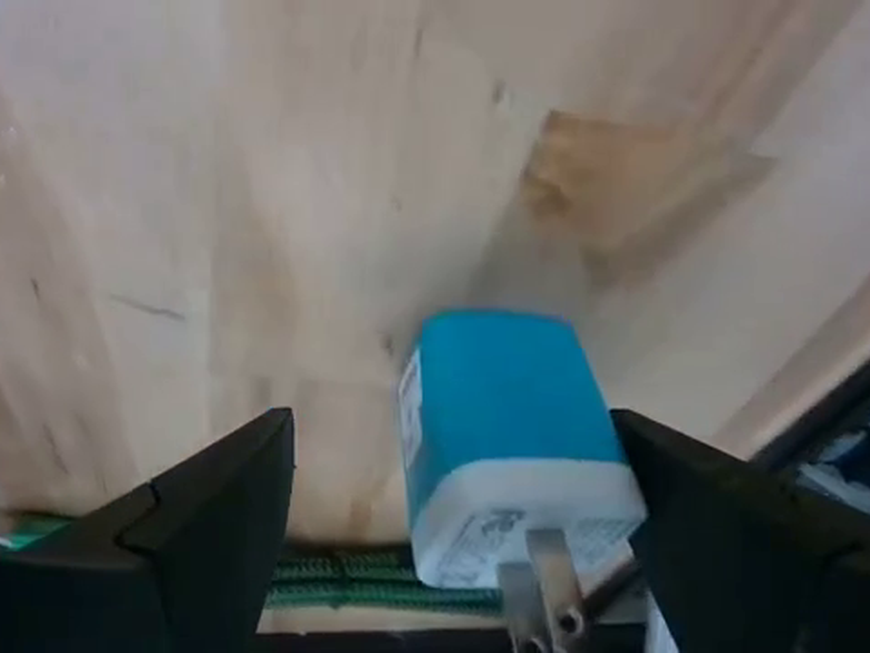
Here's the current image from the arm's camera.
Q: I'm wondering whether the blue plug-in charger is less wide than 0.6 in.
A: no
Q: Give me the depth of the blue plug-in charger. In inches, please.
A: Close to 3.4 in.
